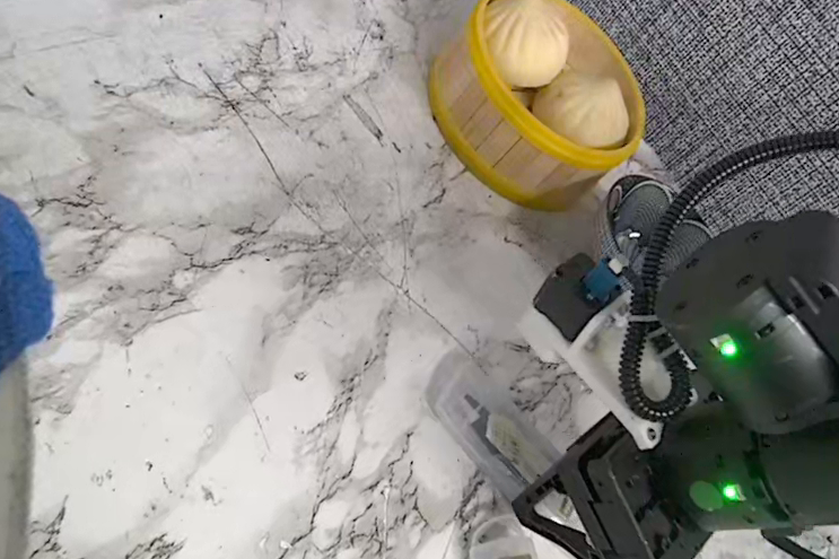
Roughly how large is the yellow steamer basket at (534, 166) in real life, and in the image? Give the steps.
True size: about 14.1 cm
Edges: (469, 21), (599, 176)
Apparent size = sqrt((599 - 469)^2 + (176 - 21)^2) = 202 px
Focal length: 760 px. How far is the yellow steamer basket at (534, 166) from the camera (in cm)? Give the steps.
Distance from the camera = focal length * true size / apparent size = 760 * 14.1 / 202 = 53.0 cm
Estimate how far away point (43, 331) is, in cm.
15.1
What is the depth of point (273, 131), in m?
0.499
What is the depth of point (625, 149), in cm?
57.0
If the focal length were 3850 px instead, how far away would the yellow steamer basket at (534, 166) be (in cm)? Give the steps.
Distance from the camera = focal length * true size / apparent size = 3850 * 14.1 / 202 = 268.7 cm
